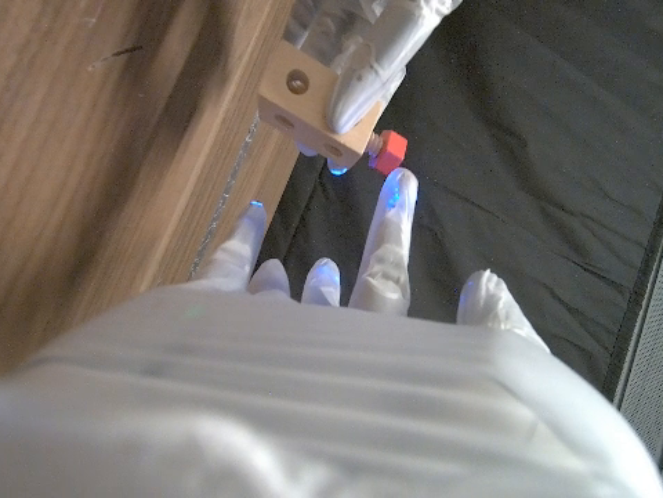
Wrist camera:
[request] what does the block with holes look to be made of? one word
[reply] Wood
[request] is pixel (87, 183) further away than 0.1 m from cam
Return a boolean.
[reply] true
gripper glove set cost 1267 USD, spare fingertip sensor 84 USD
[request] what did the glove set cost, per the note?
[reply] 1267 USD
[request] From the wooden block near (312, 100), how far is pixel (37, 288)? I need it in meters. Leave out the unit.
[reply] 0.174
[request] Is pixel (147, 471) set back farther from the camera than the wooden block near (312, 100)? Return a boolean.
[reply] false
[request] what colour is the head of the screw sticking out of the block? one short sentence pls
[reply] The screw head is red.
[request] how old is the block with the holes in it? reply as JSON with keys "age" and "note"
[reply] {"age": null, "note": "can't tell the block's age from a photo"}
